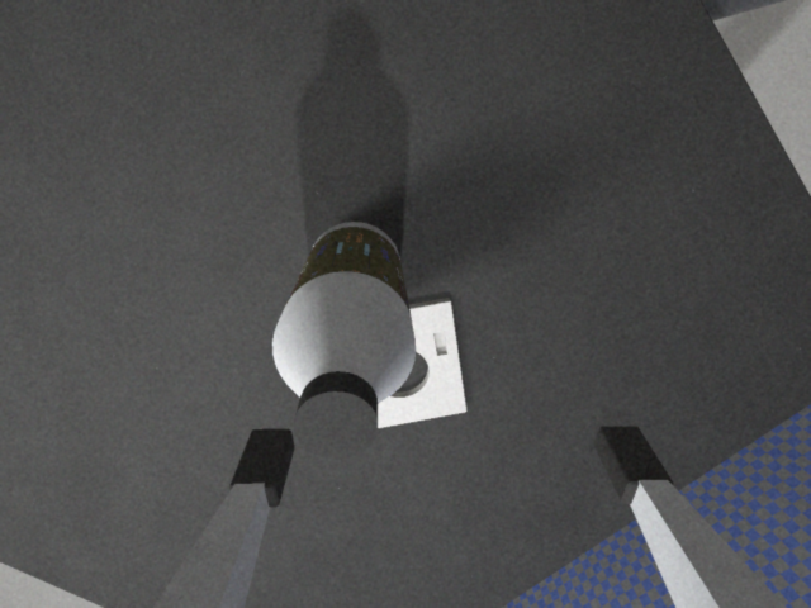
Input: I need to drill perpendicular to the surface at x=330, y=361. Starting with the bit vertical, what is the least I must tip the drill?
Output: 61°
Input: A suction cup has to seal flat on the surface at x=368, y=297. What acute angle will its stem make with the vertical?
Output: 61°
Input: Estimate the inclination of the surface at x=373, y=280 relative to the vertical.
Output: 0°
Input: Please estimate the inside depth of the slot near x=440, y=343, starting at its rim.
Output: 6 mm
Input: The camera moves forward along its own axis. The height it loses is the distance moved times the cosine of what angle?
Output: 24°
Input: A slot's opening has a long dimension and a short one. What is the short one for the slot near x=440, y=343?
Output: 9 mm
